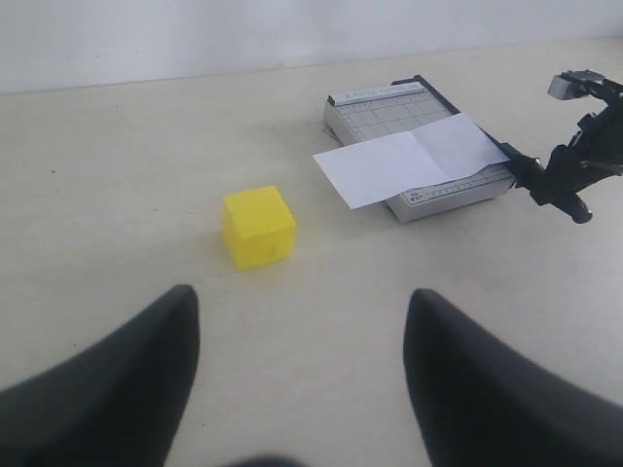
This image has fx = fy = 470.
aim check on the bright yellow matte cube at [258, 221], tolerance 5 centimeters
no
Along the approach axis only, how far from the fingertips to the bright yellow matte cube at [258, 221]?
Projected onto the approach axis, the distance from the fingertips to the bright yellow matte cube at [258, 221] comes to 34.7 centimeters.
